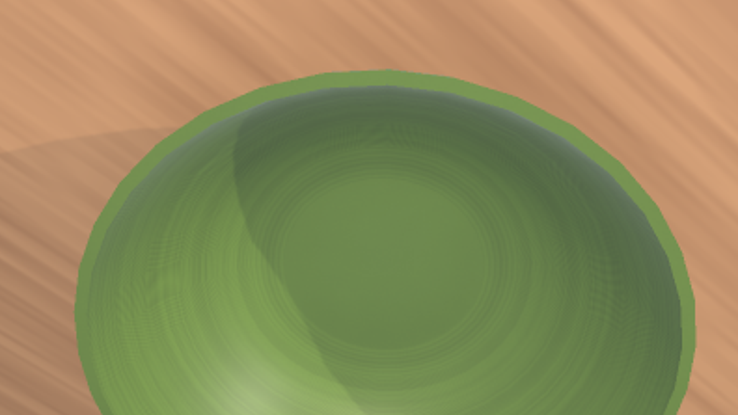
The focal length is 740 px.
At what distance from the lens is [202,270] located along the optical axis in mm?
209

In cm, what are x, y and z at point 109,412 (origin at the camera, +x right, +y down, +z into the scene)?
(-6.7, 5.3, 18.7)

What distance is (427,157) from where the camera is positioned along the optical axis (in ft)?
0.660

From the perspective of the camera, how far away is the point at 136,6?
0.193 meters

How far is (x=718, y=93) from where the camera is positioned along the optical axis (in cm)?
19.6

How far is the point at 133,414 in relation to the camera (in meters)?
0.194

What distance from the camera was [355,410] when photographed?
0.233 metres

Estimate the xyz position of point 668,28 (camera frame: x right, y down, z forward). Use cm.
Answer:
(7.4, -4.4, 18.9)

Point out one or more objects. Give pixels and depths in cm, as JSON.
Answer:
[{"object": "bowl", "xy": [384, 317], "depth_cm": 22.7}]

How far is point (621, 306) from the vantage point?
0.624 ft

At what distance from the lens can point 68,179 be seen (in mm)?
216
